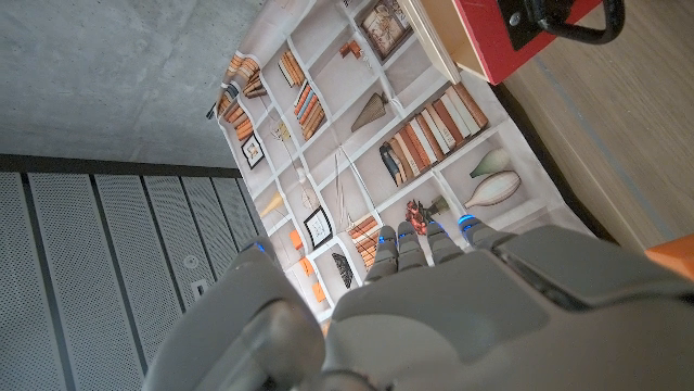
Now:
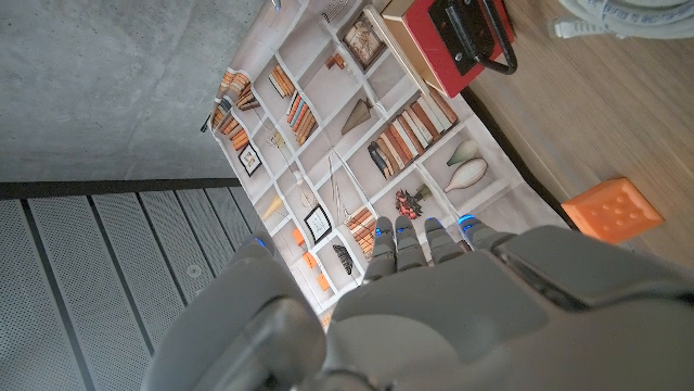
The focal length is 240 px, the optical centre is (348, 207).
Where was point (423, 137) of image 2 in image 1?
[444, 141]
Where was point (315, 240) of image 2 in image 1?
[313, 245]
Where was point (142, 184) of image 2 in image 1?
[147, 167]
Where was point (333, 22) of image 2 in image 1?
[351, 5]
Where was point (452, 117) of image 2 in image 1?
[482, 120]
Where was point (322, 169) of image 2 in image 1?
[327, 169]
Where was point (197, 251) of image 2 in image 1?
[197, 241]
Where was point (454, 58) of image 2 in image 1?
[508, 21]
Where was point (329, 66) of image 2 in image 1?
[343, 54]
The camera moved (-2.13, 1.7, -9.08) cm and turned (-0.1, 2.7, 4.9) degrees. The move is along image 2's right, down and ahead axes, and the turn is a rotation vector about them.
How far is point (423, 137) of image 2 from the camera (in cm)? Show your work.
In image 1: (444, 141)
Lens distortion: small
Corrected for the turn = (444, 141) rotated by (0.1, -2.7, -4.9) degrees = (425, 134)
Shift in y = 134 - 137 = -3 px, too small to triangulate
Estimated depth: about 70.3 cm
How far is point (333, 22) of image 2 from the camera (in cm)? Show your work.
In image 1: (351, 5)
Lens distortion: small, but non-square pixels can throw off triangulation
Estimated depth: about 81.8 cm
